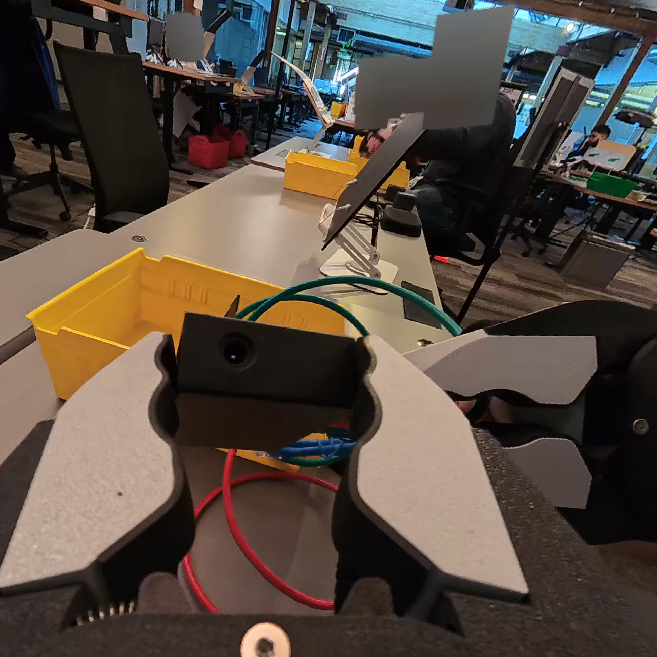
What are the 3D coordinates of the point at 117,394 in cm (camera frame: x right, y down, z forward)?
(-5.1, 1.6, 9.0)

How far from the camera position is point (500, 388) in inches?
6.29

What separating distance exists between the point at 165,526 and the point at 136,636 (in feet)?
0.066

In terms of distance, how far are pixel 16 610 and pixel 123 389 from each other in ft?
0.169

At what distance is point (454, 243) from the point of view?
2.210m

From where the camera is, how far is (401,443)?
87 millimetres

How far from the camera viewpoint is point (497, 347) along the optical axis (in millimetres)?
160

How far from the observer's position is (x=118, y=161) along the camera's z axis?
126.1 cm

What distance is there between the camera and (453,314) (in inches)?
102.26

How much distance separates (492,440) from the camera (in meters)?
0.091

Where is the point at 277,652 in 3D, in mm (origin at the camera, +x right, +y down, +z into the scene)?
(-6, 41, 47)

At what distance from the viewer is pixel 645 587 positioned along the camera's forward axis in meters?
1.365

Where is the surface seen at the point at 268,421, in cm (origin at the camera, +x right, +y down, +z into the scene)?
(-2.0, 3.0, 12.7)

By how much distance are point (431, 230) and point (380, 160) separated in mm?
1300

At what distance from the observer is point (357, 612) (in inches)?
2.11
